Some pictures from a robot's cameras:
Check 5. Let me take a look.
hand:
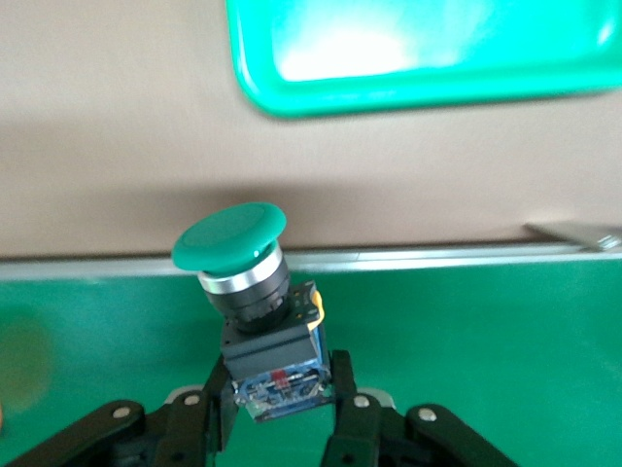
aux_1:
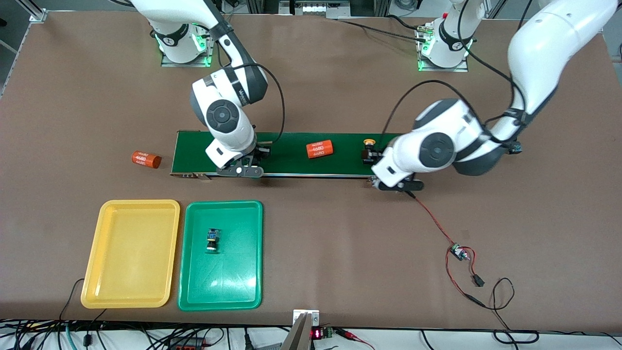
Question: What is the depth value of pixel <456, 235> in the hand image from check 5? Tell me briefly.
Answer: It's about 25.9 cm away.

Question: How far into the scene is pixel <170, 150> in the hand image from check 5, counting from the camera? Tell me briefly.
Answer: I'd say 24.2 cm.

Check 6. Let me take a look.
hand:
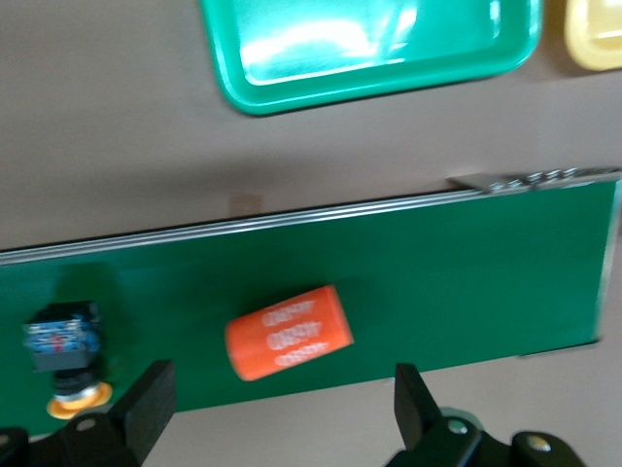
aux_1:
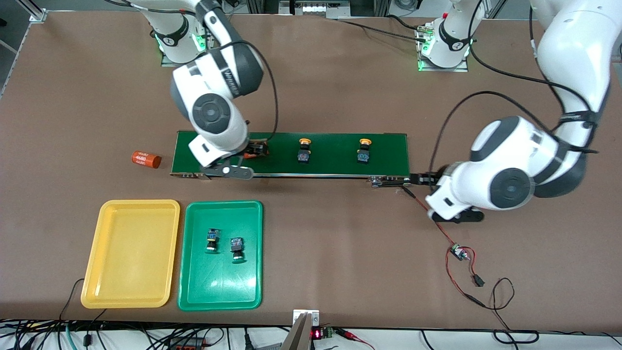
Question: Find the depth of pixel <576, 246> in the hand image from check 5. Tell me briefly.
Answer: Maybe 20.6 cm.

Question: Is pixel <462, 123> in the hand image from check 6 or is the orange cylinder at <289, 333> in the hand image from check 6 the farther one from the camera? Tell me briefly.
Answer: The farther one is pixel <462, 123> in the hand image from check 6.

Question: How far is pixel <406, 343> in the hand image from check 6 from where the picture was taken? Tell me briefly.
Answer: Roughly 31.3 cm.

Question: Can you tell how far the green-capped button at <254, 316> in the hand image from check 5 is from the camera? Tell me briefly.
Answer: I'd say 12.3 cm.

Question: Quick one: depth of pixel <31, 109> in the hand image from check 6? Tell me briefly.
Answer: It's about 29.2 cm away.

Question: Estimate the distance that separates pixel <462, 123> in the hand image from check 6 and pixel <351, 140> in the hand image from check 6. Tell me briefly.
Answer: roughly 10.0 cm

